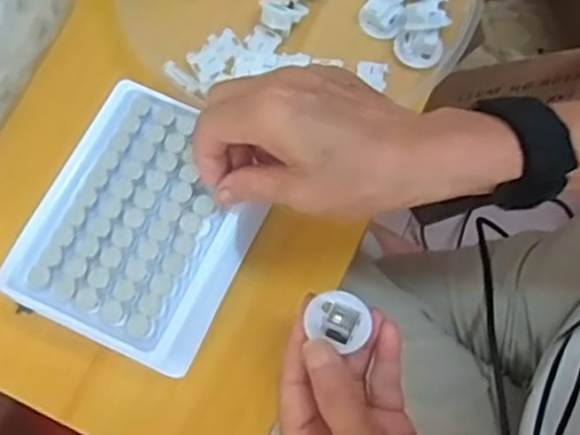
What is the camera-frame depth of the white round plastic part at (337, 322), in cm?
34.8
